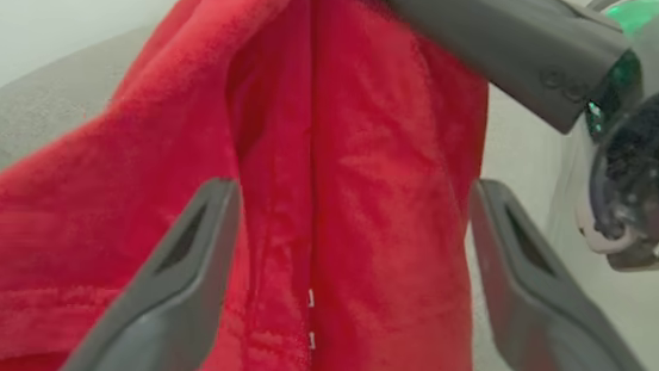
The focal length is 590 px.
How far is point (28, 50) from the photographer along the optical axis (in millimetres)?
688

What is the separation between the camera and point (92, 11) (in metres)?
0.746

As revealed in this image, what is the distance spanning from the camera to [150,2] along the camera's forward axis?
0.818 m

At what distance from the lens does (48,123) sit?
0.481 m
